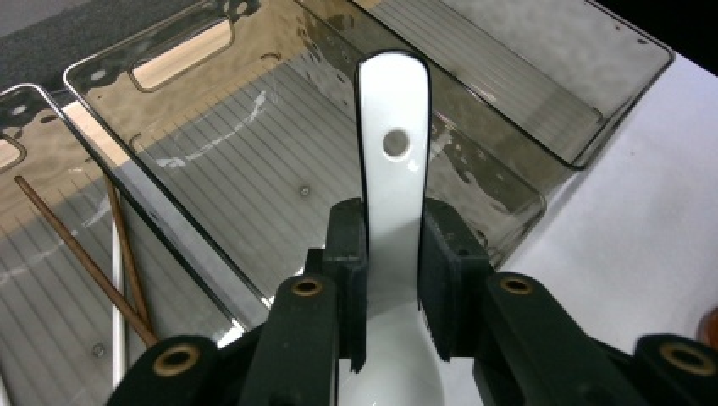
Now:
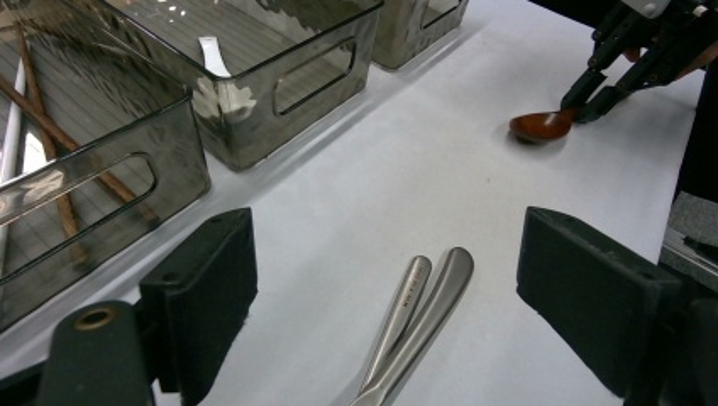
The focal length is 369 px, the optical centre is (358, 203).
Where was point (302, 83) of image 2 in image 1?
hidden
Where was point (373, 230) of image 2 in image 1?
out of view
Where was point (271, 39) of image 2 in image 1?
hidden
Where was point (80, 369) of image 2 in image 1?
on the gripper
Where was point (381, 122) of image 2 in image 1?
hidden
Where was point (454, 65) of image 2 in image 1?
[594, 197]
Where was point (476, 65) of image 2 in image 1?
[621, 194]
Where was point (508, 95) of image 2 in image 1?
[659, 250]
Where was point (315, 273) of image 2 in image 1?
out of view
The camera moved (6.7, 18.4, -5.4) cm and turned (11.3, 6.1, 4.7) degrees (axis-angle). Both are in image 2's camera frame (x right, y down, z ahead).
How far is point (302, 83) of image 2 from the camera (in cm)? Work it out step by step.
Same point in image 1: hidden, so can't triangulate
Estimated depth ≈ 31.9 cm
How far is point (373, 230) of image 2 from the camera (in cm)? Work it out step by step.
Same point in image 1: out of view, so can't triangulate
Estimated depth ≈ 24.2 cm
